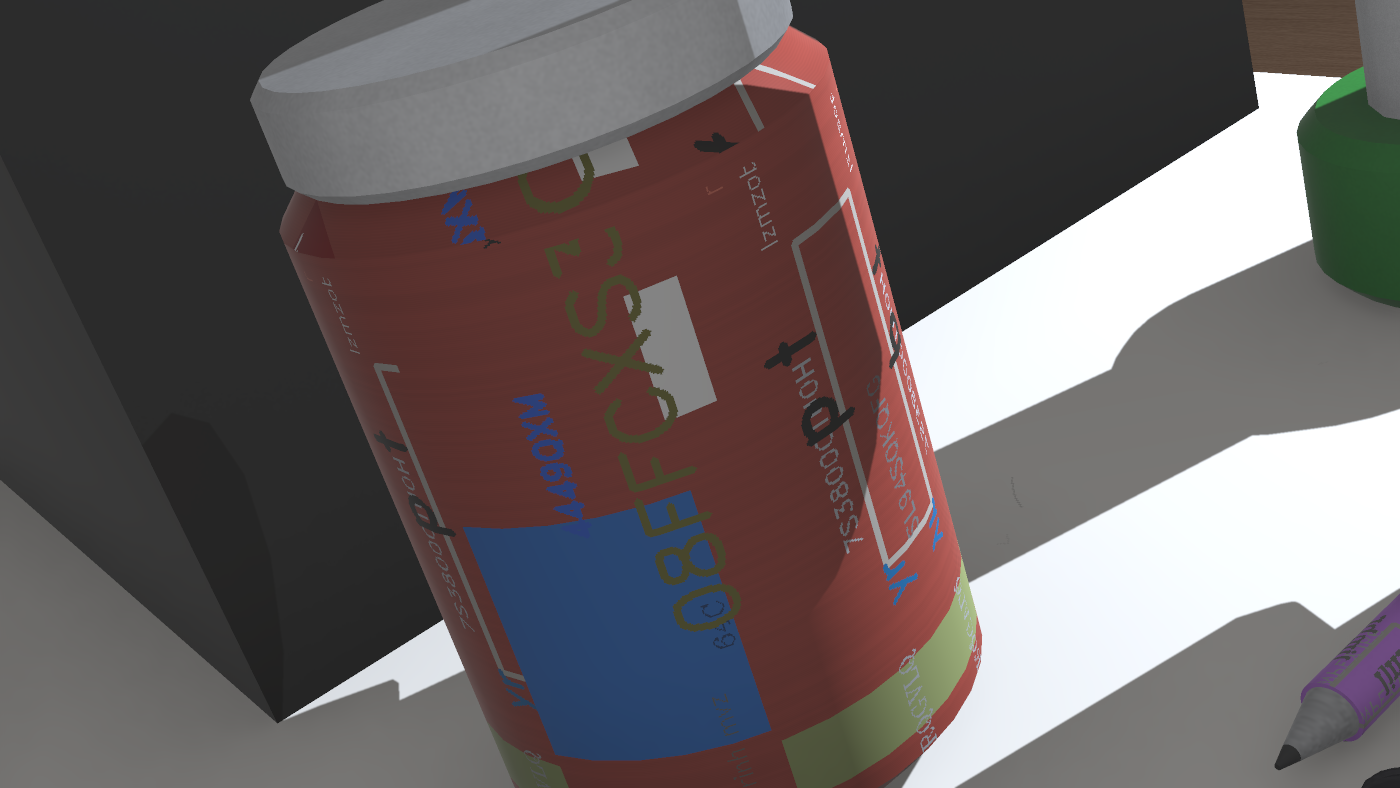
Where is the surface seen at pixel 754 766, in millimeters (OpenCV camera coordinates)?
(8, 51, 232)

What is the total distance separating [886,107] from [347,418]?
5.57 inches

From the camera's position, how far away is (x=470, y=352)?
8.18 inches

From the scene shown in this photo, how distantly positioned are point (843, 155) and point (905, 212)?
0.16 metres

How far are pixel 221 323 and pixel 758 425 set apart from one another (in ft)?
0.40

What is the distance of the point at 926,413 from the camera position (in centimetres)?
35.1

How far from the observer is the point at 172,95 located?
0.28 metres

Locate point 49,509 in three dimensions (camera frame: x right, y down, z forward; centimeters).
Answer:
(-16.4, 2.9, 42.6)

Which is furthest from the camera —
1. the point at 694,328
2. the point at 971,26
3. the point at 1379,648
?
the point at 971,26

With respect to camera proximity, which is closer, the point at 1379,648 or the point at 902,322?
the point at 1379,648

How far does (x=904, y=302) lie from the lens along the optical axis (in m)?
0.39

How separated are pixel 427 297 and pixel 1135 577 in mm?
134

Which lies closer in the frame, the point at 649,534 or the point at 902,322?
the point at 649,534

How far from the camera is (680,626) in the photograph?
0.730 feet

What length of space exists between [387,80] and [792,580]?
83 millimetres

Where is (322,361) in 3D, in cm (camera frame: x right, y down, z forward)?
(-6.9, -0.6, 30.8)

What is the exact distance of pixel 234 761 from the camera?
1.011 ft

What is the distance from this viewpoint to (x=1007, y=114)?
0.40 metres

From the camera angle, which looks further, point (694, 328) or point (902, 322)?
point (902, 322)

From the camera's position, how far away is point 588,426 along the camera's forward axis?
210 millimetres

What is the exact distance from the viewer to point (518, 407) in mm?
210

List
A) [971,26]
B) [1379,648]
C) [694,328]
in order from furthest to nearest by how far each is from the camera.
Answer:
[971,26]
[1379,648]
[694,328]

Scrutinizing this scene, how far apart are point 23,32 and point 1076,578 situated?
0.19 m
